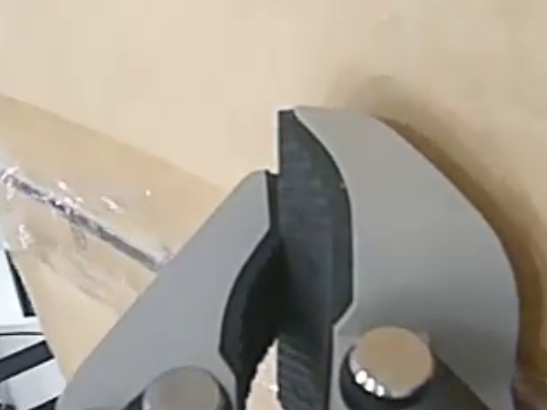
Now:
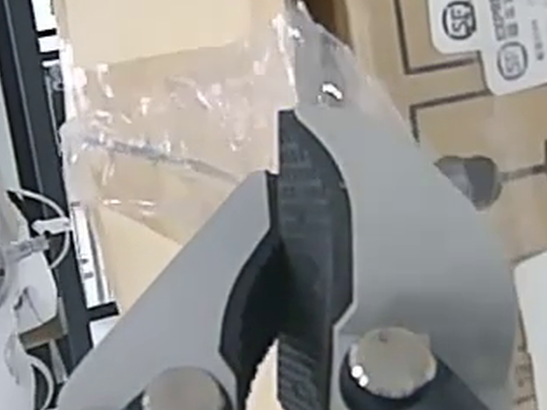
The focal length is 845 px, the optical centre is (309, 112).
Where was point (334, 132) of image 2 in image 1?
moved
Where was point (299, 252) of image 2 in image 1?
on the gripper
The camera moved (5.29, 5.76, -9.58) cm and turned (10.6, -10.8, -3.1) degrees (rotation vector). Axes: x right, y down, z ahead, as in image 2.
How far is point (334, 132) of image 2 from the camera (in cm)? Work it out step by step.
Match in image 1: it moved, so can't triangulate
Depth by eye ≈ 10.8 cm
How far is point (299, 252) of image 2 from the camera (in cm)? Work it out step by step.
Match in image 1: it moves with the camera, so can't triangulate
Depth by eye ≈ 10.3 cm
